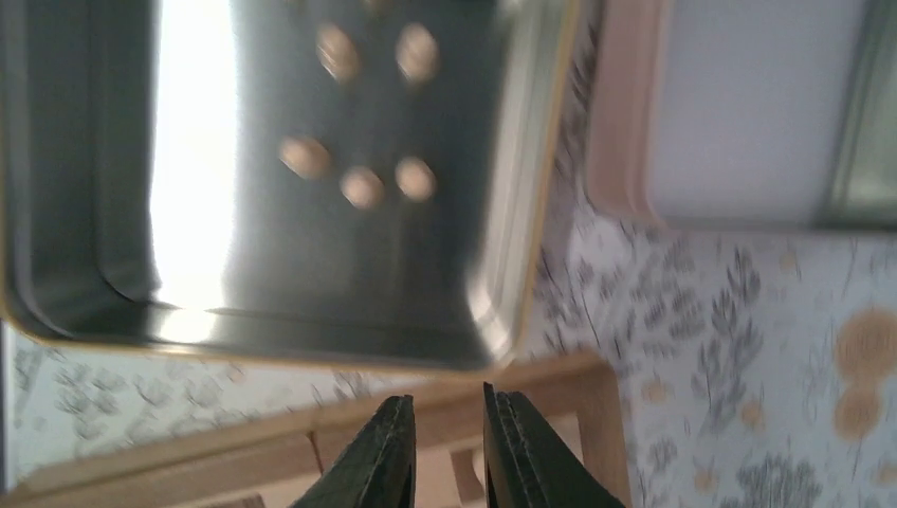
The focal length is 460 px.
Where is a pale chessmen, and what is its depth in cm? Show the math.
Position in the image: (362, 187)
Endpoints: (347, 173), (377, 202)
Span in the image = √((377 − 347)² + (202 − 173)²) = 42 px
Real span ≈ 1.9 cm
Distance from the camera = focal length × real span / span in the image = 460 × 1.9 / 42 = 20.8 cm
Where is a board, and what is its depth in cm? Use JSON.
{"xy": [190, 457], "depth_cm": 20.4}
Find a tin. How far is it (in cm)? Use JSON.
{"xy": [508, 212], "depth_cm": 21.5}
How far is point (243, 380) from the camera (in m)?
0.220
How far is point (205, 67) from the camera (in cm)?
19.0
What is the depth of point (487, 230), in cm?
21.6
